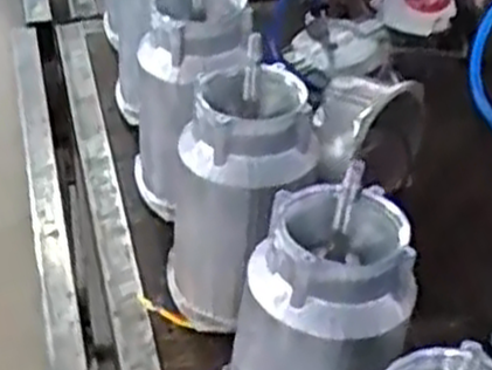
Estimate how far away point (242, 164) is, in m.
0.740
